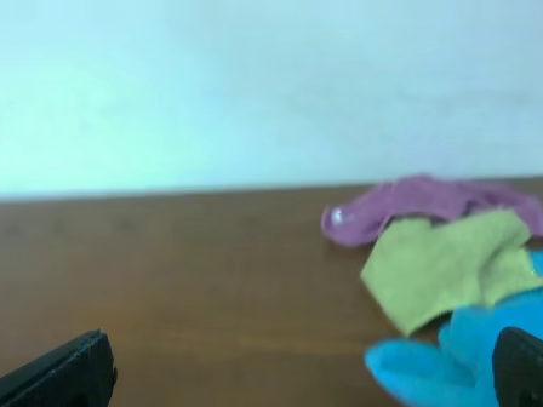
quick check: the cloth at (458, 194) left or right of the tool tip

right

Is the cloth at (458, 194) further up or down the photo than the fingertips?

up

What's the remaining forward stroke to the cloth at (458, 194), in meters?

0.387 m

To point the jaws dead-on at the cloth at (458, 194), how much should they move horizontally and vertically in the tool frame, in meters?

right by 0.199 m, down by 0.107 m

